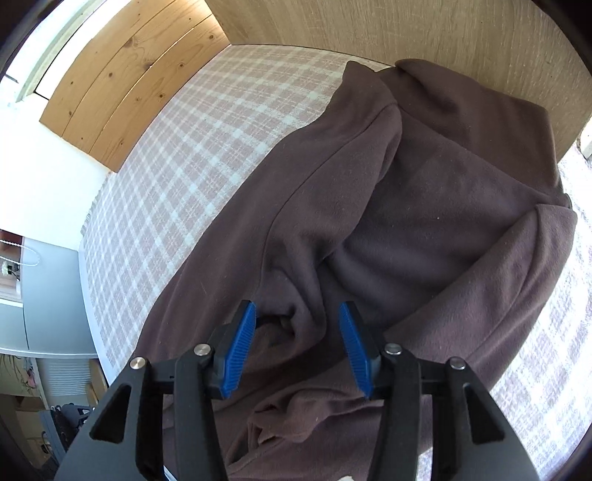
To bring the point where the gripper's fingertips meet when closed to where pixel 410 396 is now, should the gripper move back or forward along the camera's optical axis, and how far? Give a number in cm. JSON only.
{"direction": "back", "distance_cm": 7.7}

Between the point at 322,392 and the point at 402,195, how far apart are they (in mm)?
148

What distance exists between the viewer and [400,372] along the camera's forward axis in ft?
0.206

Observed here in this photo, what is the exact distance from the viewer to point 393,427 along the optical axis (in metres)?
0.041

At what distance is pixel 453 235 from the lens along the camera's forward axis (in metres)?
0.137

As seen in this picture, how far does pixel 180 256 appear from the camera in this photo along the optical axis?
23.4cm

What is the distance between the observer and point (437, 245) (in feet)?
0.460

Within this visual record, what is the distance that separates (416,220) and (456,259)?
0.042 meters

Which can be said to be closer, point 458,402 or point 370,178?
point 458,402

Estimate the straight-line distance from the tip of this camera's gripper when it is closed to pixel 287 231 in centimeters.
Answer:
5.2

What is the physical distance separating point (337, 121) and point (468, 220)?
0.459 feet

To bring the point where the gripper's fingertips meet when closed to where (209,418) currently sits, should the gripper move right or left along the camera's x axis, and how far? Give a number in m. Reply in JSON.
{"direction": "left", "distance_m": 0.026}

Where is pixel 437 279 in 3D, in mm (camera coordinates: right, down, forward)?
(98, 24, 137)

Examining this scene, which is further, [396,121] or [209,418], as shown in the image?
[396,121]

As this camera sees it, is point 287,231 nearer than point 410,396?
No

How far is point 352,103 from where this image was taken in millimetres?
183

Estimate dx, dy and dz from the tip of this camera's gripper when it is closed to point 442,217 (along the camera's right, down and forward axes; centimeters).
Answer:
(10.2, -5.6, 0.8)

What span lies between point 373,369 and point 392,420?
2.4cm

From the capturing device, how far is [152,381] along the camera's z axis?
0.203 ft

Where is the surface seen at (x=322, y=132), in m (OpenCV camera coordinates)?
(0.022, -0.101, 0.185)

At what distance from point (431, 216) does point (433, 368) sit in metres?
0.109

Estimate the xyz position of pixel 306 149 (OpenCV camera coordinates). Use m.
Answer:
(0.008, -0.082, 0.184)

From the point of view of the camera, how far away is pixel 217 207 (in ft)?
0.734

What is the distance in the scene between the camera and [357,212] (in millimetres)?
151
